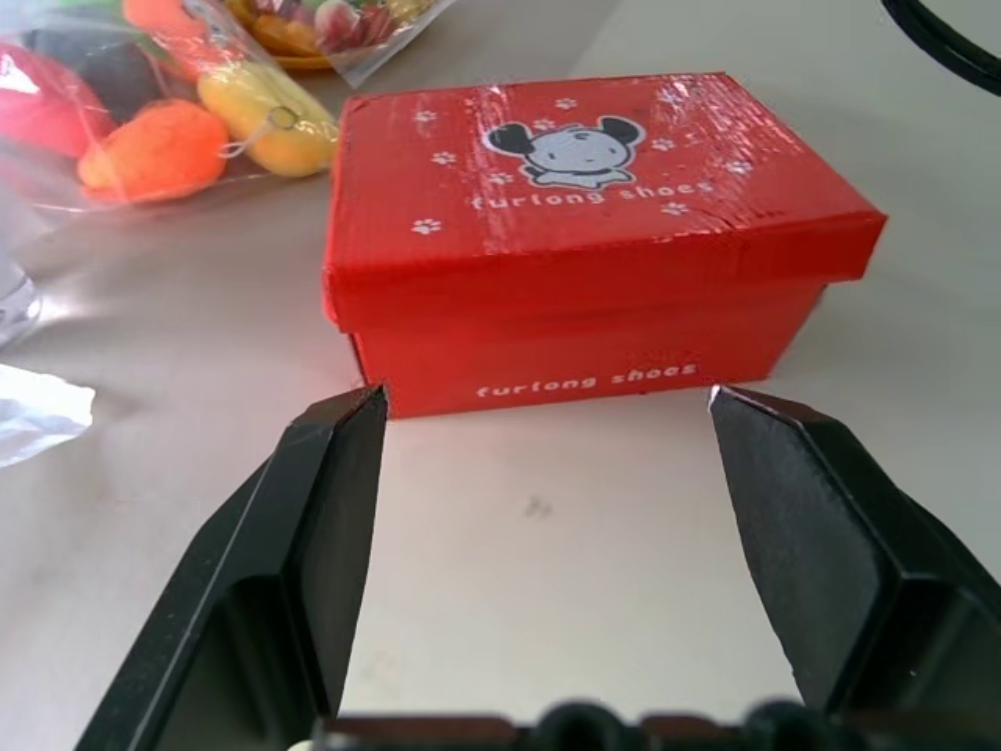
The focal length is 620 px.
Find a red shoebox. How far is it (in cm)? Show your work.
Pixel: (557, 241)
Edges: (325, 262), (876, 209)
Size in pixels = sqrt((876 - 325)^2 + (262 - 209)^2) = 554 px
True size ≈ 19.0 cm
Distance from the camera = focal length * true size / size in pixels = 620 * 19.0 / 554 = 21.3 cm
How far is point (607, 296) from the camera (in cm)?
21.7
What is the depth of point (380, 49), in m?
0.41
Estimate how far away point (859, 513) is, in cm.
6.5
